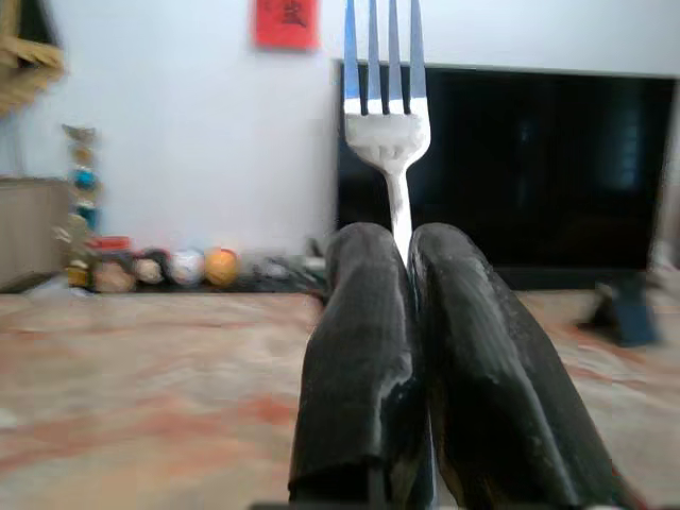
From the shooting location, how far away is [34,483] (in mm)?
307

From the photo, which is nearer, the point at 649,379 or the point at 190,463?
the point at 190,463

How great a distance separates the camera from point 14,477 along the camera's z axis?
31.3cm

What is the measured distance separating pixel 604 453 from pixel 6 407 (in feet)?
1.67

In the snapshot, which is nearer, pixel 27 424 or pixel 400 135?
pixel 400 135

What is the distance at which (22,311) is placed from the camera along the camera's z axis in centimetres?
79.1

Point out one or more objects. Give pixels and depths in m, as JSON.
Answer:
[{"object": "fork", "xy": [387, 119], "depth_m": 0.119}]

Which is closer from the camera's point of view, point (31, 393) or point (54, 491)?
point (54, 491)

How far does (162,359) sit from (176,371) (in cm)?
4.2

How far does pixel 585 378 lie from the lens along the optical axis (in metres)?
0.49

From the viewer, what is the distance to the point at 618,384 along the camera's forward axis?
48.0cm

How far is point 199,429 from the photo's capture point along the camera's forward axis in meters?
0.38

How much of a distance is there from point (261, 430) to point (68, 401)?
205mm

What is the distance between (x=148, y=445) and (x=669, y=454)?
1.439 feet

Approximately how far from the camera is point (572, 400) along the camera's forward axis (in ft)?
0.25

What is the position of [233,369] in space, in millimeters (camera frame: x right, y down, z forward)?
(-127, 136, 503)

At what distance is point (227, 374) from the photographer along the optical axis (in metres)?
0.49

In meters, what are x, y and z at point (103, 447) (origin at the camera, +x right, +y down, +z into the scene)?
(-0.196, 0.160, 0.350)
